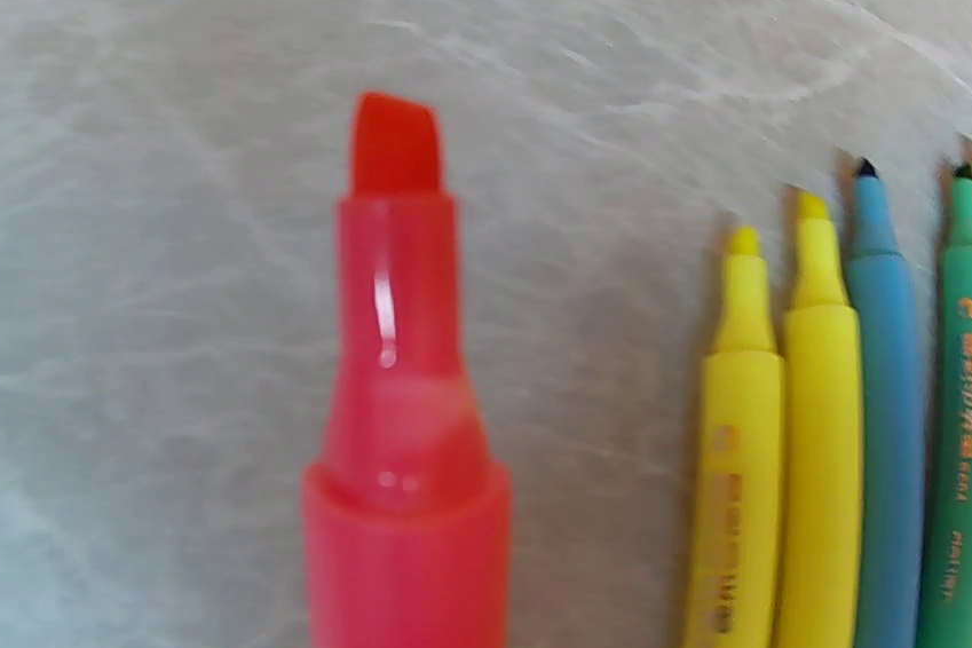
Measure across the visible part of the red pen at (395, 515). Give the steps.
Physical span ≈ 1.4 cm
Endpoints: (303, 515), (508, 515)
Span in the image = 508 - 303 = 205 px
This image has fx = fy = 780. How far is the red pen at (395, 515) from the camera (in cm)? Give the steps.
Distance from the camera = focal length · physical span / span in the image = 780 · 1.4 / 205 = 5.3 cm
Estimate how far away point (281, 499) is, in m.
0.128
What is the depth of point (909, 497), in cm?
11.7
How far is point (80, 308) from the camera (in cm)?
13.3
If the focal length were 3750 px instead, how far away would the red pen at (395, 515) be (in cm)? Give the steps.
Distance from the camera = focal length · physical span / span in the image = 3750 · 1.4 / 205 = 25.6 cm
